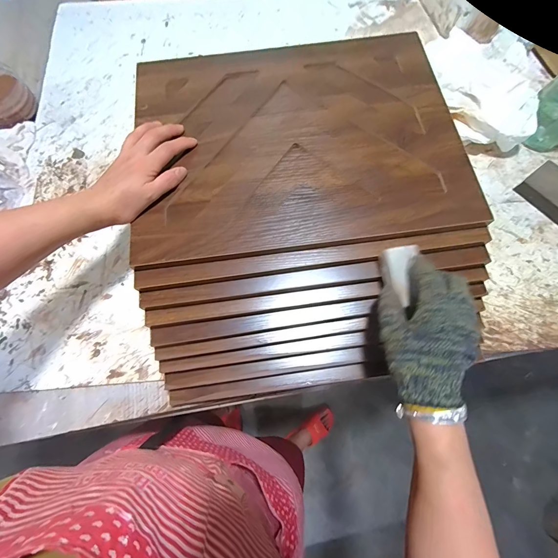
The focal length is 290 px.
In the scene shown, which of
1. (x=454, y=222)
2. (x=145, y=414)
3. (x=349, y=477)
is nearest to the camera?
(x=454, y=222)

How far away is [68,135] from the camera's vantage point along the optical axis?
0.55m

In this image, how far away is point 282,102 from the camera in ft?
1.33

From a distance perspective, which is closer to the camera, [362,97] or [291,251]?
[291,251]

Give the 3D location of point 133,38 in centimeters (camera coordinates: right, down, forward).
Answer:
(-31.0, -51.2, 61.8)

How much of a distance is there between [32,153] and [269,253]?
526mm

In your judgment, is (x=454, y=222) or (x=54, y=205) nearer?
(x=54, y=205)

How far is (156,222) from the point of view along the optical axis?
1.142ft

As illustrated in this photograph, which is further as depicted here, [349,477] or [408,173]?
[349,477]

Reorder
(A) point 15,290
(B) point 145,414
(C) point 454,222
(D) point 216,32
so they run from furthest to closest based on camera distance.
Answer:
(D) point 216,32 > (A) point 15,290 > (B) point 145,414 > (C) point 454,222

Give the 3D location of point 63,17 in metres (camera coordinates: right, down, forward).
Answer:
(-0.474, -0.574, 0.637)

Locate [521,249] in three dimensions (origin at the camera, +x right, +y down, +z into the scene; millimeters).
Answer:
(387, -46, 462)

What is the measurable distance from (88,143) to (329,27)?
55.6 centimetres

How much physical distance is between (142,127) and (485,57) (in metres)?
0.61

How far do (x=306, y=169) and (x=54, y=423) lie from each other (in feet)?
1.59

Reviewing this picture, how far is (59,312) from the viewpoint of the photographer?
17.60 inches

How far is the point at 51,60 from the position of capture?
0.60 meters

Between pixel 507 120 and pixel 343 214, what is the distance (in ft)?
1.20

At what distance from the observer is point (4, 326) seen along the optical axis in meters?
0.44

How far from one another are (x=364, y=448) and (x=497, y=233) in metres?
1.02

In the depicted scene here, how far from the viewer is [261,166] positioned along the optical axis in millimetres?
373

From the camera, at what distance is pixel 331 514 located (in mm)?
1113

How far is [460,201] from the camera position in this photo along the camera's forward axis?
0.35 m
